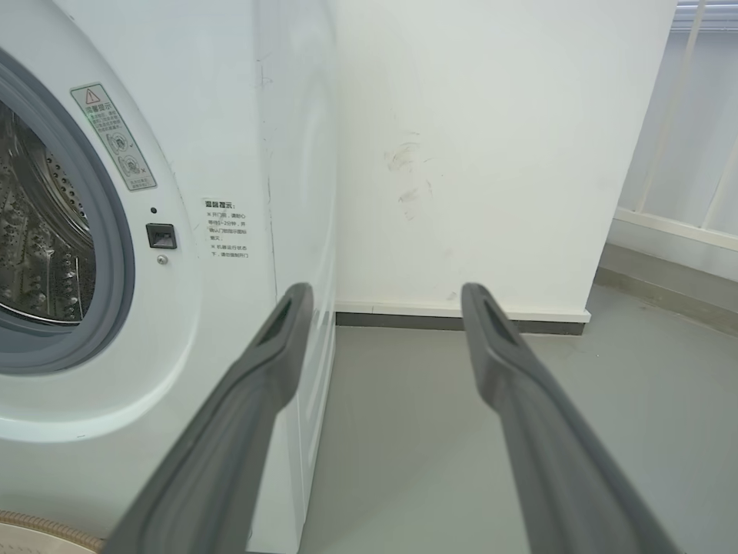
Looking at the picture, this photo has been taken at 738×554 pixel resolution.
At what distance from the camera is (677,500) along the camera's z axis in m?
0.61

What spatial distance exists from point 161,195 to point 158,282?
3.39 inches

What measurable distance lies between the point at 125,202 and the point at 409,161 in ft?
2.20

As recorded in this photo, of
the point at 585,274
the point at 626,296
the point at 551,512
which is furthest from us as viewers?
the point at 626,296

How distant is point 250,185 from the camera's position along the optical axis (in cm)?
29.3

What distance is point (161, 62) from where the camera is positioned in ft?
0.84

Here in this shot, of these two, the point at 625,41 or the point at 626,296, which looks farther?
the point at 626,296

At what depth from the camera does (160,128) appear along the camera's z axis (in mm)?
275

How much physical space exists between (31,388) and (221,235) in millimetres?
325

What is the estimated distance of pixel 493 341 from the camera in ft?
0.30

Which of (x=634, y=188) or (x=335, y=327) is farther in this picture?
(x=634, y=188)

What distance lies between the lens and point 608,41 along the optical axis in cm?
75.6

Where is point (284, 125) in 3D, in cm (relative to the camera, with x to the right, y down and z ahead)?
(-7.4, -13.4, 33.6)

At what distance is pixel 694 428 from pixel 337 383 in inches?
30.11

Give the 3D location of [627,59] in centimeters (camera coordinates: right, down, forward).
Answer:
(55.1, -46.4, 76.6)

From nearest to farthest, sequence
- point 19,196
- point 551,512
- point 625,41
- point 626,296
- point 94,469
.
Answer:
point 551,512, point 94,469, point 19,196, point 625,41, point 626,296

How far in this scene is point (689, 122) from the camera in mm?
1205

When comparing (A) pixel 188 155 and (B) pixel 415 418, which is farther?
(B) pixel 415 418

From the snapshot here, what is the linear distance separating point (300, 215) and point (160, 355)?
205 millimetres

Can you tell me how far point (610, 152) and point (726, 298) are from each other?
0.73m

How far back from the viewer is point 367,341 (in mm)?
1012

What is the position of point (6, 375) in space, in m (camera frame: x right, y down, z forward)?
(-0.402, 0.109, 0.418)

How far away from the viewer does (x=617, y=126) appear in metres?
0.82
